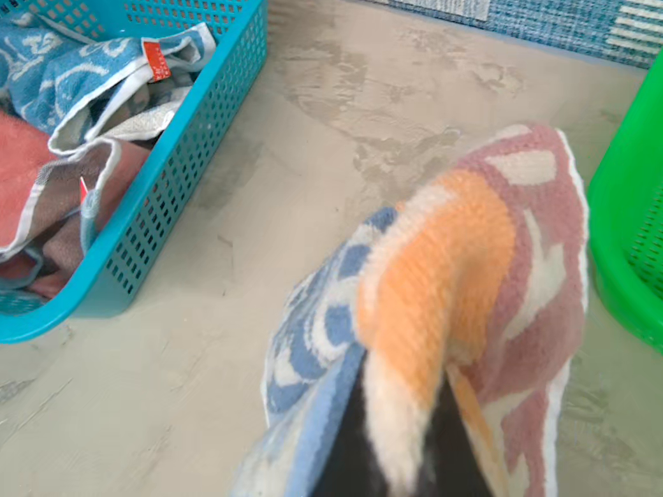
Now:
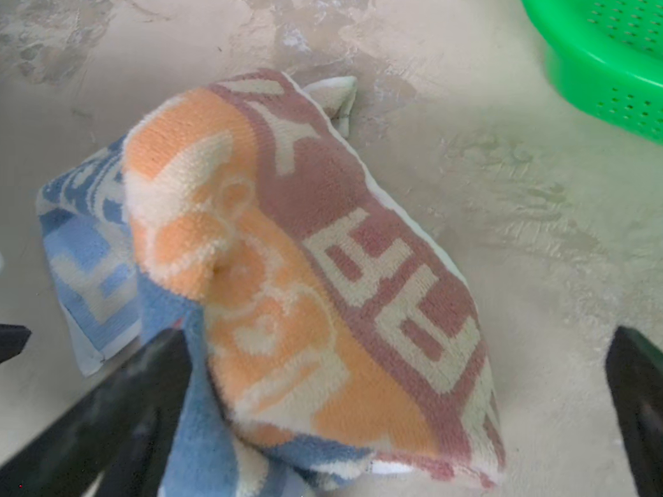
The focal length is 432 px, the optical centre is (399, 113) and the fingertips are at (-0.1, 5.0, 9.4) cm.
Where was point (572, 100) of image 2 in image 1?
[616, 317]
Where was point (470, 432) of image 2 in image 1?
out of view
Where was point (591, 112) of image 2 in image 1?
[632, 332]
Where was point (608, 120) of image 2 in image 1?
[646, 342]
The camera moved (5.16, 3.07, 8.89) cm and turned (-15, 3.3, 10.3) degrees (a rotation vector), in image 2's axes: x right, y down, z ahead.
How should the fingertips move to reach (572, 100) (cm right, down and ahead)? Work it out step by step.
In image 1: (616, 317)
Lens distortion: small, but non-square pixels can throw off triangulation
Estimated depth ≈ 24.9 cm
Right of the camera = (x - centre x) · depth / focal length = (572 - 399) · 24.9 / 432 = 10.0 cm
Down from the camera = (y - centre y) · depth / focal length = (100 - 113) · 24.9 / 432 = -0.7 cm
From the fingertips = (right, down, depth) - fingertips = (10.0, -0.7, 24.9) - (-0.1, 5.0, 9.4) = (10.1, -5.7, 15.5) cm
Between the fingers? no
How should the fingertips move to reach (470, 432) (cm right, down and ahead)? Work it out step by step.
In image 1: out of view, so can't triangulate
Estimated depth ≈ 15.2 cm
Right of the camera ≈ 2.5 cm
Down from the camera ≈ 10.5 cm
From the fingertips = (right, down, depth) - fingertips = (2.5, 10.5, 15.2) - (-0.1, 5.0, 9.4) = (2.6, 5.5, 5.8) cm
Between the fingers? no
